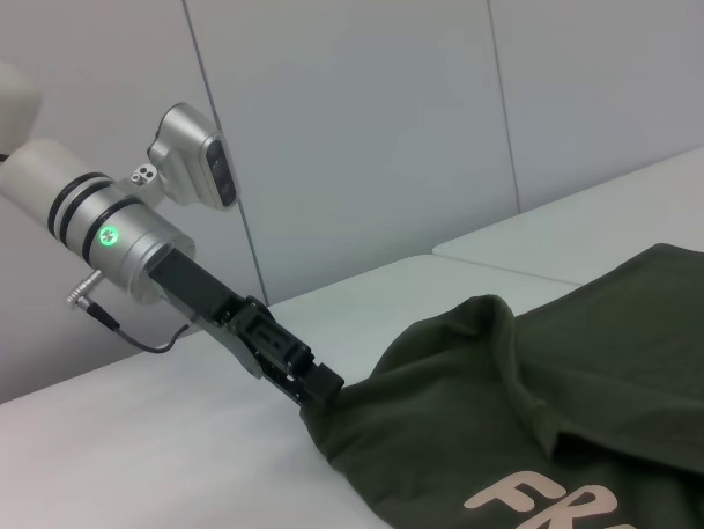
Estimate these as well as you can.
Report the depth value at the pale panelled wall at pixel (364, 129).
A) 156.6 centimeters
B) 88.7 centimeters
B)
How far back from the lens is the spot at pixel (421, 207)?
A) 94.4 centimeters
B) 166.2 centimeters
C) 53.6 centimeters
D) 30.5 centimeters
A)
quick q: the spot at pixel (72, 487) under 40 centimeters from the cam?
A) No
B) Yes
A)
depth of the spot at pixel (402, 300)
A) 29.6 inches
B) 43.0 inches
A)
